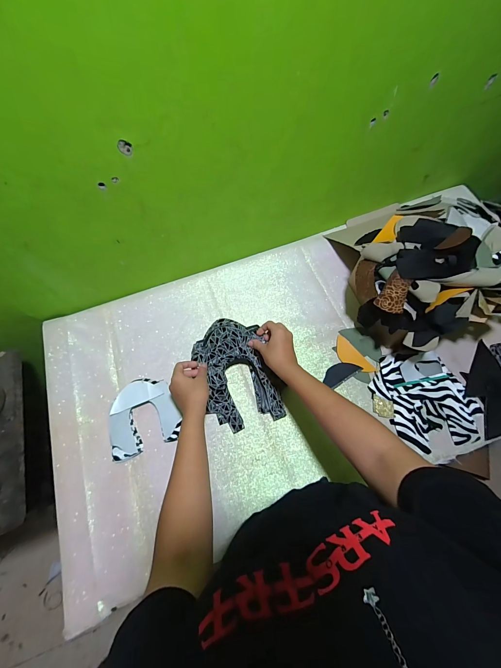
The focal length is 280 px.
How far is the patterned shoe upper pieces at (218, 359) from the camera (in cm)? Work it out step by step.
Opposite edges: (211, 326), (244, 428)
Actual size ~ 22.9 cm
Size in pixels = sqrt((244 - 211)**2 + (428 - 326)**2) = 107 px
Distance from the camera = focal length * actual size / size in pixels = 280 * 22.9 / 107 = 59.9 cm
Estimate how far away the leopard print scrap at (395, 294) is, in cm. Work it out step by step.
Opposite edges: (406, 279), (385, 312)
Actual size ~ 7.1 cm
Size in pixels = sqrt((406 - 385)**2 + (312 - 279)**2) = 39 px
Distance from the camera = focal length * actual size / size in pixels = 280 * 7.1 / 39 = 51.0 cm
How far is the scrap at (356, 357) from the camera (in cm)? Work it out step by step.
Opposite edges: (337, 336), (374, 372)
Actual size ~ 11.5 cm
Size in pixels = sqrt((374 - 337)**2 + (372 - 336)**2) = 52 px
Distance from the camera = focal length * actual size / size in pixels = 280 * 11.5 / 52 = 61.9 cm
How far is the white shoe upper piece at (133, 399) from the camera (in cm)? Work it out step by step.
Opposite edges: (136, 379), (136, 456)
Actual size ~ 16.1 cm
Size in pixels = 456 - 379 = 77 px
Distance from the camera = focal length * actual size / size in pixels = 280 * 16.1 / 77 = 58.5 cm
